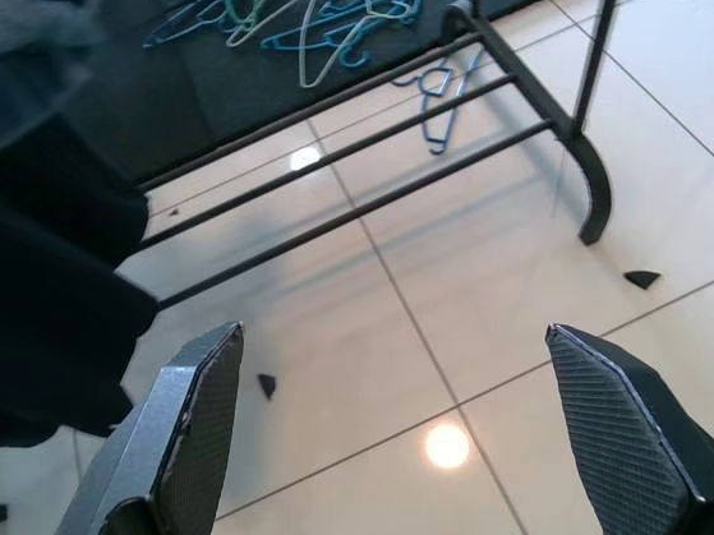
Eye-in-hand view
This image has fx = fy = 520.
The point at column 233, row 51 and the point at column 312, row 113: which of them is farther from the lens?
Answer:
The point at column 233, row 51.
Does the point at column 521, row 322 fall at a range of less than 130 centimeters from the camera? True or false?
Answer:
True.
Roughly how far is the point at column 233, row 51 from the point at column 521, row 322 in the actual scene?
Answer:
83.4 centimeters.
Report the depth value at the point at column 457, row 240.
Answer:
82.6 centimeters.
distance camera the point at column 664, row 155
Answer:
84.3 centimeters.
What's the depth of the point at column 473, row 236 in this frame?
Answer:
82.4 centimeters.
